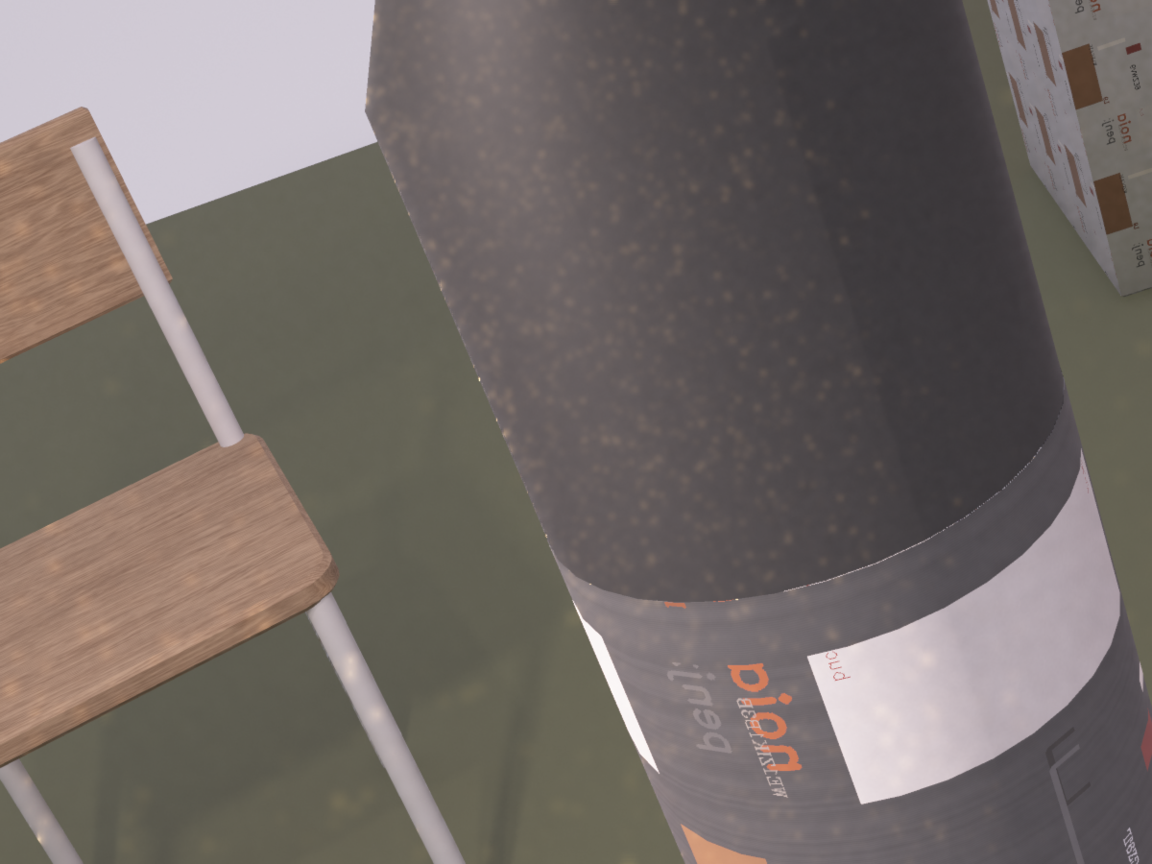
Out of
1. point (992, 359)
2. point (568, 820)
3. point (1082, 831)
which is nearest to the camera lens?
point (992, 359)

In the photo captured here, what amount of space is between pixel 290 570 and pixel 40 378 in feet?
8.10

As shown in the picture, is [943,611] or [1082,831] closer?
[943,611]

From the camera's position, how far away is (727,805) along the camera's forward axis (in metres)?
0.29

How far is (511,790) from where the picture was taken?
2061 mm

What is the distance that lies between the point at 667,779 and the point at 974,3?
385.8cm

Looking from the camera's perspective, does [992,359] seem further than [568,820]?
No

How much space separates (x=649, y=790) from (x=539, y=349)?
5.786ft

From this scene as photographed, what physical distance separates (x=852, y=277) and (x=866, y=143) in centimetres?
1.8

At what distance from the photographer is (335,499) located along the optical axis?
2896 mm

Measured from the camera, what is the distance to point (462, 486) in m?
2.78

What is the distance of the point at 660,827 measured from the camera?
1.91 metres

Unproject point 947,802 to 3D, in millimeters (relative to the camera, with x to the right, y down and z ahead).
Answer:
(57, 57, 281)

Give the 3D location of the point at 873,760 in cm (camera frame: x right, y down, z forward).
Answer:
(4.5, 5.0, 27.7)

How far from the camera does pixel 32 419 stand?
375.2 cm

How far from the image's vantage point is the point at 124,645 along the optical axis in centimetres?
166.3

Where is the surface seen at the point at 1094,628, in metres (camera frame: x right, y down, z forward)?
(0.082, 0.031, 0.288)

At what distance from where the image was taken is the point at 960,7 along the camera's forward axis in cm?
25.8

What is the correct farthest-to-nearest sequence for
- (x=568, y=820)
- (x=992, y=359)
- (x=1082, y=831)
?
(x=568, y=820)
(x=1082, y=831)
(x=992, y=359)

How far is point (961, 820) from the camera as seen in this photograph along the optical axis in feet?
0.93

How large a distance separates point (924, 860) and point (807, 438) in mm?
77

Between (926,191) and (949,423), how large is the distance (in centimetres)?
3.4
